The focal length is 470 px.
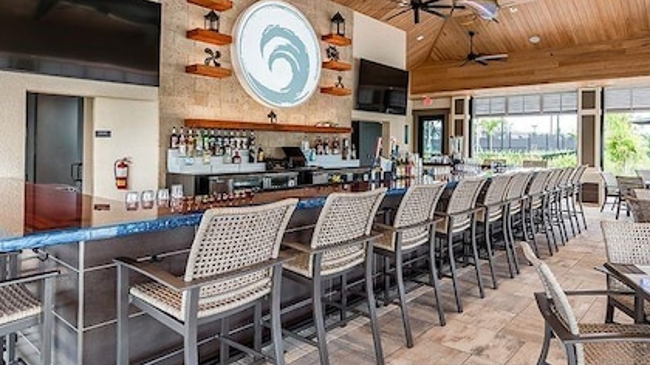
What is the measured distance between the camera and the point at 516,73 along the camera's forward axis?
10.7m

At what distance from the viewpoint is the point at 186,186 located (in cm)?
598

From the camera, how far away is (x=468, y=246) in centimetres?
527

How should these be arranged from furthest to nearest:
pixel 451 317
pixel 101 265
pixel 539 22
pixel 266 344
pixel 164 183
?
1. pixel 539 22
2. pixel 164 183
3. pixel 451 317
4. pixel 266 344
5. pixel 101 265

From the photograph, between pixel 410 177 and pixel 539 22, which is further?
pixel 539 22

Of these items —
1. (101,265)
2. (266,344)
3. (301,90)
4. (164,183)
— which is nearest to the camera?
(101,265)

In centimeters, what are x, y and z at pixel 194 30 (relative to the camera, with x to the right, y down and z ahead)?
(-161, -191, 615)

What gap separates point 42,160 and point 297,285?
4.94 meters

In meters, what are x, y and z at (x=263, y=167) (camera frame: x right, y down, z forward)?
(-0.85, -0.21, 6.87)

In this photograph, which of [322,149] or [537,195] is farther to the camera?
[322,149]

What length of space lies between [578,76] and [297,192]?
8963mm

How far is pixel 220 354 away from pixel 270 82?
16.4 ft

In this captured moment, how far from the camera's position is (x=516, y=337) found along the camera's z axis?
3183mm

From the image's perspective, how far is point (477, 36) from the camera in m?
10.8

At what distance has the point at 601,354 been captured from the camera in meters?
1.90

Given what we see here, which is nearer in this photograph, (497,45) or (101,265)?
(101,265)

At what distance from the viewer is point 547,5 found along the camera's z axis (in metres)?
8.92

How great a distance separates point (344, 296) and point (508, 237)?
7.86 ft

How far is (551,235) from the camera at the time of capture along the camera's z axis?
21.3 ft

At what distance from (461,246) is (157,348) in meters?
3.72

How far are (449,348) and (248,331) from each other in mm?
1314

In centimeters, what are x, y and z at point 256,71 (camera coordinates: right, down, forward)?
(-96, -158, 692)

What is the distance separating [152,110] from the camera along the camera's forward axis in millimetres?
5970
